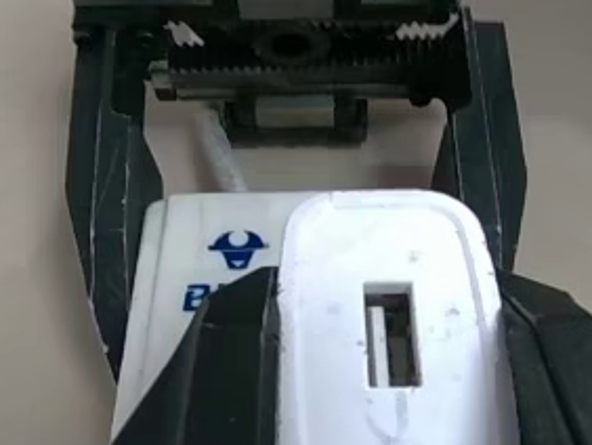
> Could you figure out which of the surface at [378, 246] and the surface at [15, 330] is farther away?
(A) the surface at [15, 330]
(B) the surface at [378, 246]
(A) the surface at [15, 330]
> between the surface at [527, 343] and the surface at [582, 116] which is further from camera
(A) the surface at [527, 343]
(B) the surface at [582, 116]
(B) the surface at [582, 116]
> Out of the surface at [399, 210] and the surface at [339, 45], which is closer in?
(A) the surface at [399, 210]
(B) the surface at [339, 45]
(A) the surface at [399, 210]
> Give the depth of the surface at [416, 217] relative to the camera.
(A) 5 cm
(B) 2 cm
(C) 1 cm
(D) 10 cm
(D) 10 cm
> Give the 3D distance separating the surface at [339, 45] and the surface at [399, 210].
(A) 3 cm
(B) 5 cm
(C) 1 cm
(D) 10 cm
(D) 10 cm
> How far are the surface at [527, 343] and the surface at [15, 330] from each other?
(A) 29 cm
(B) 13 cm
(B) 13 cm
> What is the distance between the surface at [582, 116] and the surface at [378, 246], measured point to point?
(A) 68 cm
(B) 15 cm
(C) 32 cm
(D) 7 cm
(B) 15 cm
